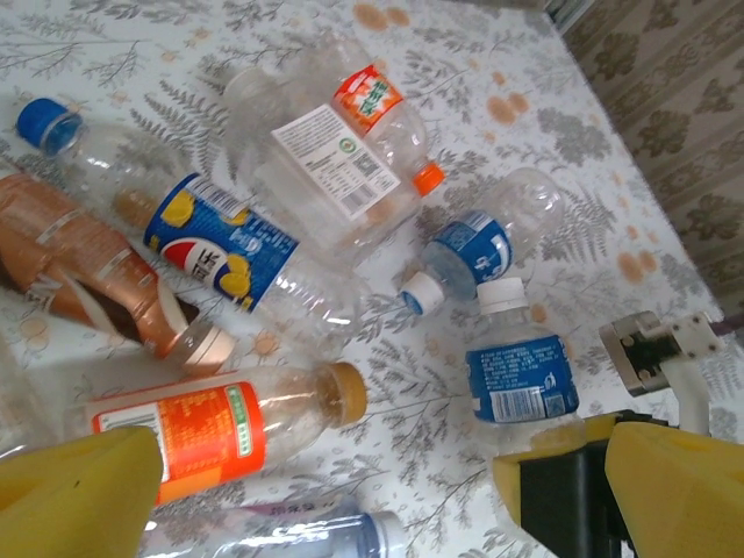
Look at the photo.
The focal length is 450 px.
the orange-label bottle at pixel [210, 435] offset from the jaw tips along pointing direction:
9.5 centimeters
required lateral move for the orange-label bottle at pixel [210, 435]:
left
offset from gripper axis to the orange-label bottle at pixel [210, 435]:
left 8.3 centimeters / down 9.3 centimeters
